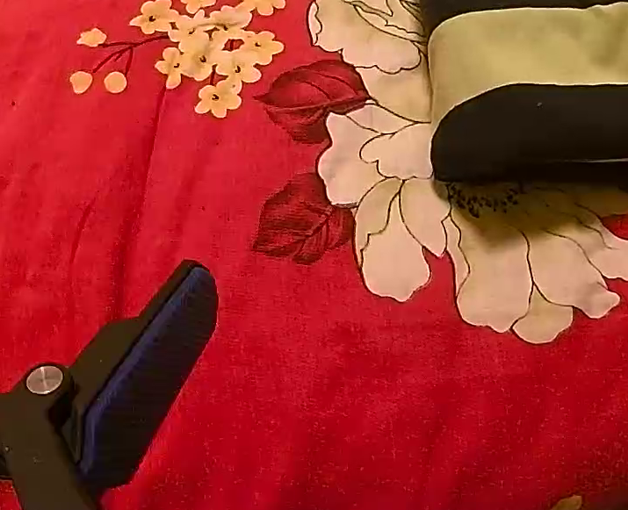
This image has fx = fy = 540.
Question: Based on this photo, what's the distance between the red floral blanket located at 84,125 and the spot at pixel 393,252? Use cm. Roughly is fine.
Answer: 16 centimetres

Question: Is it the spot at pixel 501,155 or the spot at pixel 391,208 that's farther from the camera?
Answer: the spot at pixel 391,208

Question: I'd like the distance from the camera to the spot at pixel 63,250. Use cm. Roughly is fine.
Answer: 23 centimetres

